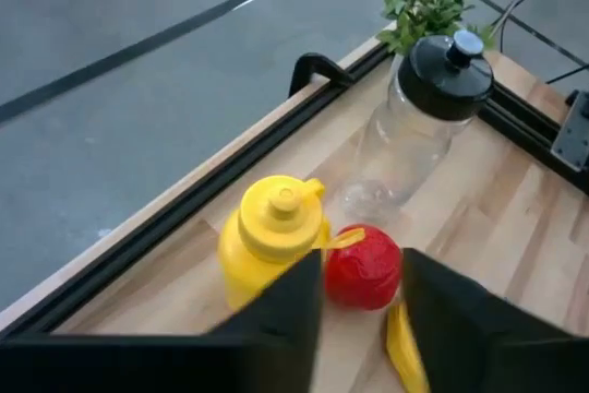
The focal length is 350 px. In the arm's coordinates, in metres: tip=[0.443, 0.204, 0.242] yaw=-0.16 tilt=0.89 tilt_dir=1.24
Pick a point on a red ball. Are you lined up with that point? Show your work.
Red ball: at (362, 269)
Spot straight below the gripper: (286, 356)
Error right in the picture ≈ 0.055 m
Error up in the picture ≈ 0.064 m
Picture right, in the arm's axes = (cos(yaw), sin(yaw)) = (cos(-0.16), sin(-0.16)) = (0.987, -0.159)
Picture up, in the arm's axes = (-sin(yaw), cos(yaw)) = (0.159, 0.987)
Move = error right · picture right + error up · picture up = 0.055 · (0.987, -0.159) + 0.064 · (0.159, 0.987) = (0.064, 0.054) m
New position = tip + move = (0.443, 0.204) + (0.064, 0.054) = (0.507, 0.258) m
Length of the move = √(0.064² + 0.054²) = 0.084 m
Lined up (within 0.02 m)? 0.084 ≥ 0.02, so no
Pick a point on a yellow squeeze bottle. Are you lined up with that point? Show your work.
Yellow squeeze bottle: at (277, 227)
Spot straight below the gripper: (286, 356)
Error right in the picture ≈ -0.025 m
Error up in the picture ≈ 0.044 m
Picture right, in the arm's axes = (cos(yaw), sin(yaw)) = (cos(-0.16), sin(-0.16)) = (0.987, -0.159)
Picture up, in the arm's axes = (-sin(yaw), cos(yaw)) = (0.159, 0.987)
Move = error right · picture right + error up · picture up = -0.025 · (0.987, -0.159) + 0.044 · (0.159, 0.987) = (-0.018, 0.047) m
New position = tip + move = (0.443, 0.204) + (-0.018, 0.047) = (0.425, 0.251) m
Length of the move = √((-0.018)² + 0.047²) = 0.050 m
Lined up (within 0.02 m)? 0.050 ≥ 0.02, so no
